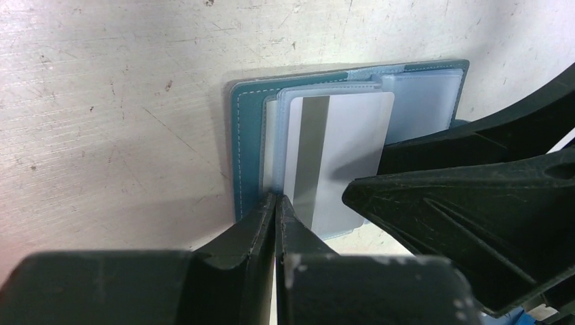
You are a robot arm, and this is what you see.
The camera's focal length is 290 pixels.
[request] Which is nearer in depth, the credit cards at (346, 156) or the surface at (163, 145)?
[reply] the surface at (163, 145)
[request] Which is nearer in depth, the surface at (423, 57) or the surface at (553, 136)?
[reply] the surface at (553, 136)
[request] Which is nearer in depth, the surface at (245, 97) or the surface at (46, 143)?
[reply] the surface at (46, 143)
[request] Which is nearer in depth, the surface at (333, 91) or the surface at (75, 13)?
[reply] the surface at (75, 13)
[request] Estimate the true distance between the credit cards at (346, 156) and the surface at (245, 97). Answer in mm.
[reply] 62 millimetres
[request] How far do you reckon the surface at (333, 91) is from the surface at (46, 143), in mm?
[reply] 113 millimetres
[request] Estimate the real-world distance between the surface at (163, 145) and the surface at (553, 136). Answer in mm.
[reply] 172 millimetres
